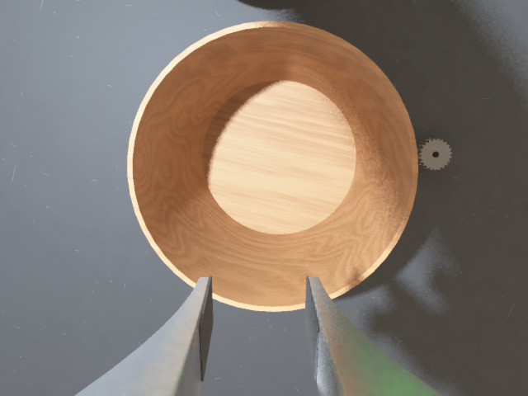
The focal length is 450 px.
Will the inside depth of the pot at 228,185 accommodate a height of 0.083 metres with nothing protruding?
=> yes
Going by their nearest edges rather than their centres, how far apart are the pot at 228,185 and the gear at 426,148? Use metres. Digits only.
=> 0.048
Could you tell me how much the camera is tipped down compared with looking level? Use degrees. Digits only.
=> 80
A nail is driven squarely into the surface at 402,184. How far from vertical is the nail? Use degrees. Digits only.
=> 86
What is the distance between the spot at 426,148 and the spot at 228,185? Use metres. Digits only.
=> 0.188
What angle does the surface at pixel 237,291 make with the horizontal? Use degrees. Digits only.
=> 86
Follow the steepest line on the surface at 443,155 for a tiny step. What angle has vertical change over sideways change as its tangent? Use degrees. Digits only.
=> 1
